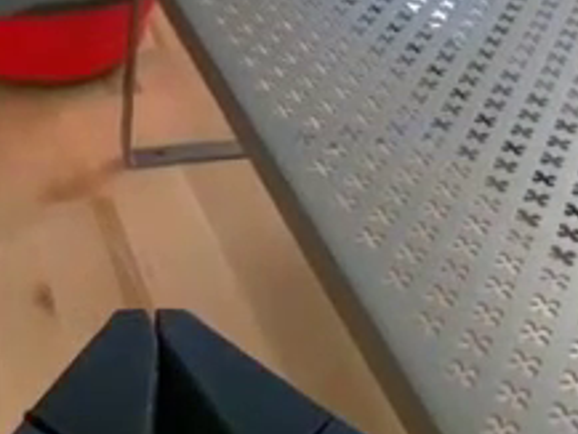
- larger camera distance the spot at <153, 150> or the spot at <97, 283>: the spot at <153, 150>
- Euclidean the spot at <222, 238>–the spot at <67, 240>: 8 cm
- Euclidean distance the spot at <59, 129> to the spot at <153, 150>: 6 cm
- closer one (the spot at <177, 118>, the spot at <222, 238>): the spot at <222, 238>
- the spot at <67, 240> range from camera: 42 cm
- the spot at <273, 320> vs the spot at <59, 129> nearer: the spot at <273, 320>
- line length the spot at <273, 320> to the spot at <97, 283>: 8 cm
